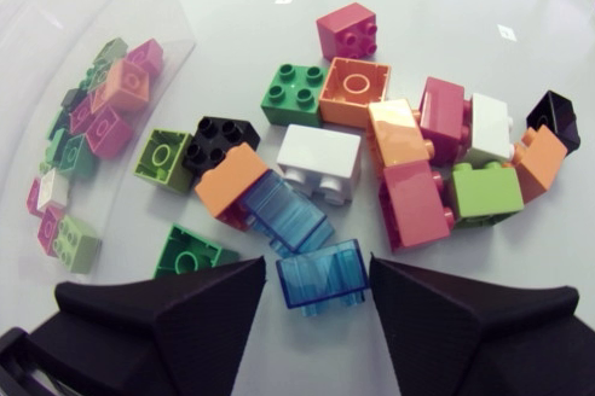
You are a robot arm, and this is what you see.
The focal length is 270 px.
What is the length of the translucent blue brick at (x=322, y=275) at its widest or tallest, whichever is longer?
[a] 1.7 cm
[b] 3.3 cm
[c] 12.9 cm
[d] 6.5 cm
[b]
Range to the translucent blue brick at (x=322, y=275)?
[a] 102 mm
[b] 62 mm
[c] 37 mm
[a]
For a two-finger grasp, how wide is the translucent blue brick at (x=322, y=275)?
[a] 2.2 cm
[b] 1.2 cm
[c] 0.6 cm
[a]
